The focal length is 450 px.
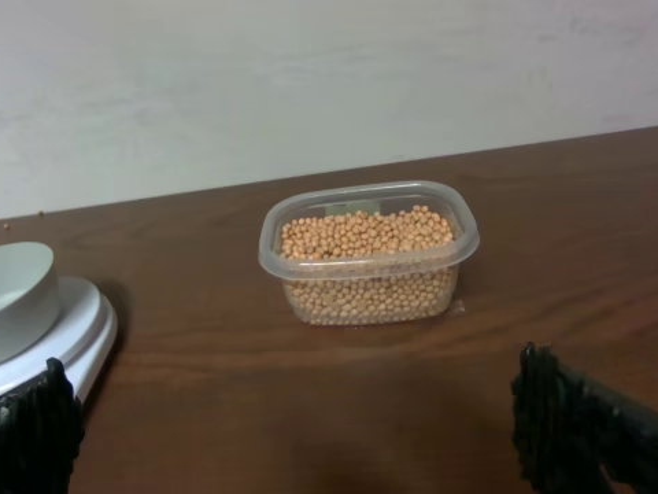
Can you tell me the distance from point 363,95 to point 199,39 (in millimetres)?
212

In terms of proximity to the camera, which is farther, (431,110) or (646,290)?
(431,110)

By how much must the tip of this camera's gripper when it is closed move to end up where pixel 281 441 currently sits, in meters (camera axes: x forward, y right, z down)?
(0.180, -0.020, 0.086)

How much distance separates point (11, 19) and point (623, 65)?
2.418ft

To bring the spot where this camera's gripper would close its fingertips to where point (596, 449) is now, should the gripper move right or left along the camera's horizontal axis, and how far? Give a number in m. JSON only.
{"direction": "right", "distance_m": 0.049}

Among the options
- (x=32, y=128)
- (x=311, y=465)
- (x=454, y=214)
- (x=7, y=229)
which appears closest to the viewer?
(x=311, y=465)

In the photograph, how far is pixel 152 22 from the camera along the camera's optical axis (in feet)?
1.65

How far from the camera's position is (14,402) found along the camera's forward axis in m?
0.07

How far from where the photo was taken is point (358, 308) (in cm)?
33.5

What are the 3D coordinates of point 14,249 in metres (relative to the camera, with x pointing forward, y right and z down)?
(0.353, -0.269, 0.002)

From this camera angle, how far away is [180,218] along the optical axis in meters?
0.55

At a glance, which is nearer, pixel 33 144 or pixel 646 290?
pixel 646 290

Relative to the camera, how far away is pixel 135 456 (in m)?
0.27

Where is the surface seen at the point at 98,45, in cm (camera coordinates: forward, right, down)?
(50.9, -28.0, -24.4)

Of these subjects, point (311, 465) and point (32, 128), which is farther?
point (32, 128)

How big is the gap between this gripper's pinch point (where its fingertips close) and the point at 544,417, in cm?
4.9

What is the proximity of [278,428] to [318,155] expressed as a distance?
40.3 centimetres

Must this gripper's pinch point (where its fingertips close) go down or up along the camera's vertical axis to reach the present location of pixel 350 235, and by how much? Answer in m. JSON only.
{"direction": "up", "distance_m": 0.044}

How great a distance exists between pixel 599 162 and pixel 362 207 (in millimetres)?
327

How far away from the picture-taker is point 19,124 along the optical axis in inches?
21.63

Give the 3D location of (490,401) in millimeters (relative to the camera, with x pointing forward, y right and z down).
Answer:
(286, 99, 95)

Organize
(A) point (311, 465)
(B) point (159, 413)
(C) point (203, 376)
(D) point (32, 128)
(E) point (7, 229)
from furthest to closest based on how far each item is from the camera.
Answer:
(E) point (7, 229)
(D) point (32, 128)
(C) point (203, 376)
(B) point (159, 413)
(A) point (311, 465)

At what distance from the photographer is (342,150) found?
60.3 cm

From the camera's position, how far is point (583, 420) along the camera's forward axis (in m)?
0.07

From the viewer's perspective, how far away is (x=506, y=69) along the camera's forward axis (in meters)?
0.56

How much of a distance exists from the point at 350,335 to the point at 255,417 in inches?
3.79

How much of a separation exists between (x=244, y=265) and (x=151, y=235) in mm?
155
